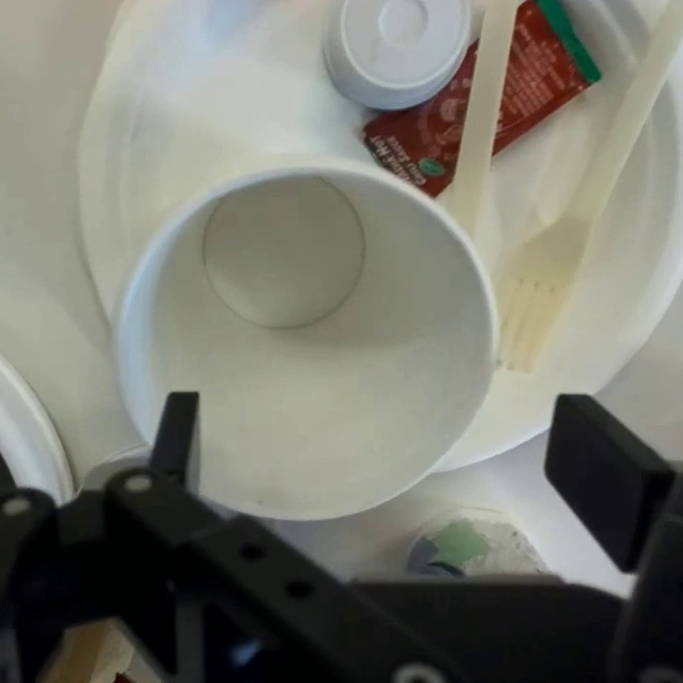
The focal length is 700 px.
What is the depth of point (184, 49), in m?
0.238
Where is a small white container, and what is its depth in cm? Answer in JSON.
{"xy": [395, 46], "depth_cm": 22.8}
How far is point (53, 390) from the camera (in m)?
0.308
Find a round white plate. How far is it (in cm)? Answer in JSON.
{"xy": [213, 93], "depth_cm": 25.1}
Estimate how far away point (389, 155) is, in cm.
25.4
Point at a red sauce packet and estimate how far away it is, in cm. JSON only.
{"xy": [412, 136], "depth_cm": 25.1}
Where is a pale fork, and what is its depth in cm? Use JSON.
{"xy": [543, 268], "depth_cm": 26.3}
